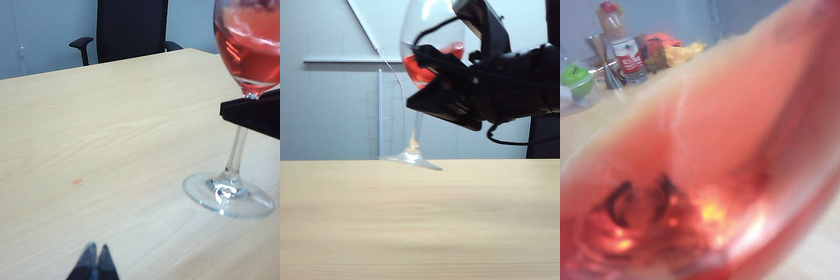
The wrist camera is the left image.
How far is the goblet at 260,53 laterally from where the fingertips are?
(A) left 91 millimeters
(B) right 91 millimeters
(B)
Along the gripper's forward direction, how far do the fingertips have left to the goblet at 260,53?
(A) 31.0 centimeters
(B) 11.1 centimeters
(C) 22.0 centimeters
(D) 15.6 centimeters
(B)
